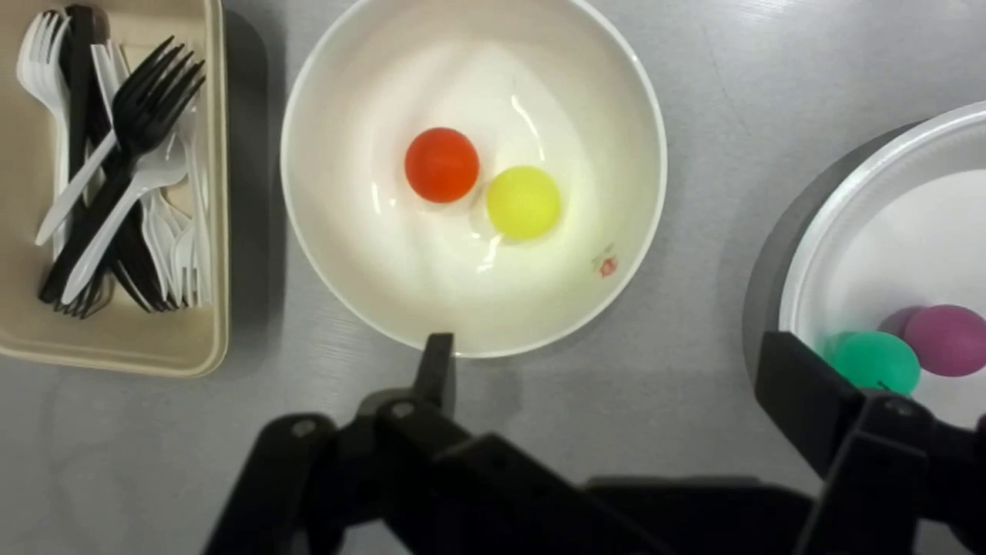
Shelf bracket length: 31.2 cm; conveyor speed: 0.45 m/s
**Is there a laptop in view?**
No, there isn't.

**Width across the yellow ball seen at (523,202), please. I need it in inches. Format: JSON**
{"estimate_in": 1.5}

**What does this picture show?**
A black gripper is above a grey surface holding a container of plastic cutlery and two pale round dishes with colourful balls in them.

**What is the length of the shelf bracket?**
31.2 cm

